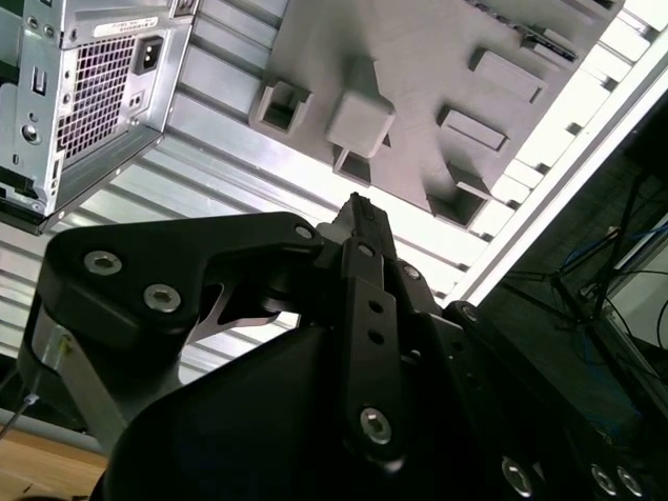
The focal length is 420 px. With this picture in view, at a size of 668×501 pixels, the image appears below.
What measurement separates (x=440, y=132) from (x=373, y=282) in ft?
0.89

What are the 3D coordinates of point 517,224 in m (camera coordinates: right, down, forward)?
(0.175, -0.025, 0.396)

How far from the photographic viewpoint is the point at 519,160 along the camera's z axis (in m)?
0.36

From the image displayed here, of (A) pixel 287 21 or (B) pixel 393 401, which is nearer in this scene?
(B) pixel 393 401

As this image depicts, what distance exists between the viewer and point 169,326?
70 mm

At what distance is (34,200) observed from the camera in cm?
21.3

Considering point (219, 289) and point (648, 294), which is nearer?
point (219, 289)

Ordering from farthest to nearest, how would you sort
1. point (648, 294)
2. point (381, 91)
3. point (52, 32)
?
point (648, 294)
point (381, 91)
point (52, 32)

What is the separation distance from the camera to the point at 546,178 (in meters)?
0.37

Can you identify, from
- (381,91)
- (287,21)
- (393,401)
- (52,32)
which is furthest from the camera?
(381,91)

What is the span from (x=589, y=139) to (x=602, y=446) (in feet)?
1.11

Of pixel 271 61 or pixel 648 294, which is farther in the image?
pixel 648 294

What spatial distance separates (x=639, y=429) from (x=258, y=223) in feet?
7.60

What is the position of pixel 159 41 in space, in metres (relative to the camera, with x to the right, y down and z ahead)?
(-0.126, -0.150, 0.295)

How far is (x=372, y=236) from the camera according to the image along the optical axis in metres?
0.14

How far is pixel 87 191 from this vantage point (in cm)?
25.4

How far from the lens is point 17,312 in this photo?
48.0 centimetres

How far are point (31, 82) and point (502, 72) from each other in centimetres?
29.6

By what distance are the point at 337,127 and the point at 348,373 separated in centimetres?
16.0

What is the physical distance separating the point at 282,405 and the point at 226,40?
1.066ft

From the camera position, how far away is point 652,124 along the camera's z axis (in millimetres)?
1126

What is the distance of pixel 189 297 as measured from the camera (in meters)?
0.08

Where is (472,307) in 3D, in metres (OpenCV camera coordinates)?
(0.042, 0.017, 0.124)
